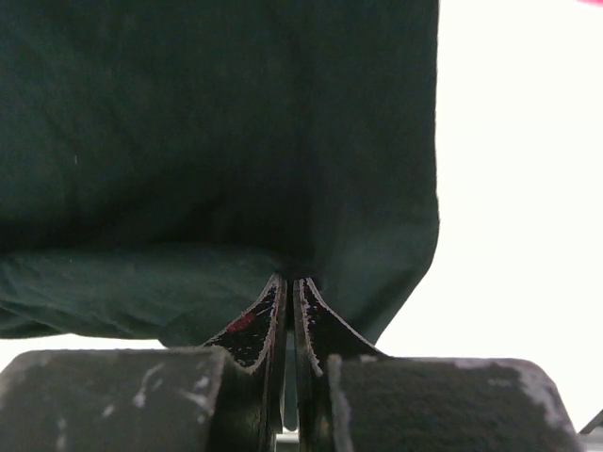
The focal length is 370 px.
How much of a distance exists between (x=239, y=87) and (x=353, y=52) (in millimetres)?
56

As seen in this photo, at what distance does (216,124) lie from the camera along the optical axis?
186 millimetres

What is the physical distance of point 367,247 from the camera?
20.6 cm

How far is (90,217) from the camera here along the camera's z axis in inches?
8.24

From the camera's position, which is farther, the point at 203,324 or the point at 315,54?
the point at 203,324

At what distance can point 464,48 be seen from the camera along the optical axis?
17.3 centimetres

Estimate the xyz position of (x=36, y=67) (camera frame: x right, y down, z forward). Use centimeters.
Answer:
(-12.8, -7.8, 17.7)

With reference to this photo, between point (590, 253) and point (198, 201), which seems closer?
point (198, 201)

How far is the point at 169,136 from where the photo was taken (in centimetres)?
18.9

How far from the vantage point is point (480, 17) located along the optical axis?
166 millimetres

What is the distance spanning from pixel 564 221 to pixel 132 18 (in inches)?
10.39

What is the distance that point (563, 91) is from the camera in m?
0.18

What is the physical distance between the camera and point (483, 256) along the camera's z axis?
0.24 m

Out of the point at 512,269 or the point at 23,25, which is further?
the point at 512,269

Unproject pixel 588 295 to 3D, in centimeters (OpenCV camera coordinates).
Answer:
(20.5, 4.7, 26.0)

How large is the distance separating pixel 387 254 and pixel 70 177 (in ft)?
0.59

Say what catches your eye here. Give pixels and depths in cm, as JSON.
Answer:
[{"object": "cloth", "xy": [217, 141], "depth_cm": 18.9}]

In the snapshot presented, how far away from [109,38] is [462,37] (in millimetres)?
164
